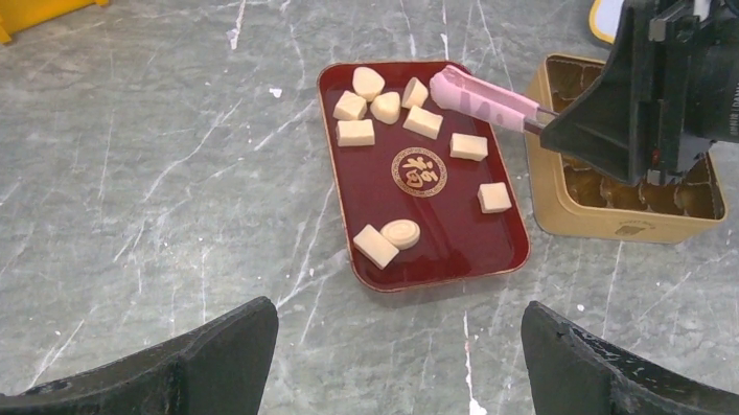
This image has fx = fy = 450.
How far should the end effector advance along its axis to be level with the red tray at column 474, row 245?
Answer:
19.7 centimeters
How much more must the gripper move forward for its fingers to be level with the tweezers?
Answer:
23.5 centimeters
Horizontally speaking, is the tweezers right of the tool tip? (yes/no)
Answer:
Yes
